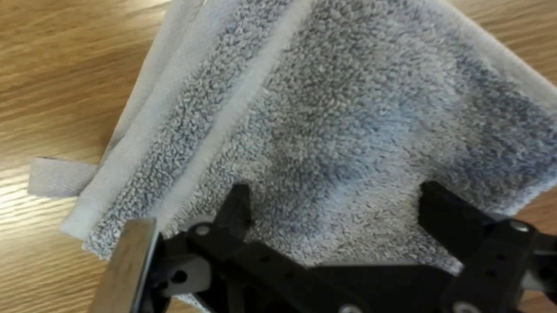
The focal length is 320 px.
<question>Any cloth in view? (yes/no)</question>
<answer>Yes.</answer>
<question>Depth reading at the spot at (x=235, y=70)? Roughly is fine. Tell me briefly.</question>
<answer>Looks like 0.15 meters.</answer>
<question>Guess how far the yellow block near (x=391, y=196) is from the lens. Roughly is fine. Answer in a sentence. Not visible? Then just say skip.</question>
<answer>skip</answer>
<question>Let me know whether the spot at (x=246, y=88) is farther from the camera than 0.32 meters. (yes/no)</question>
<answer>No.</answer>
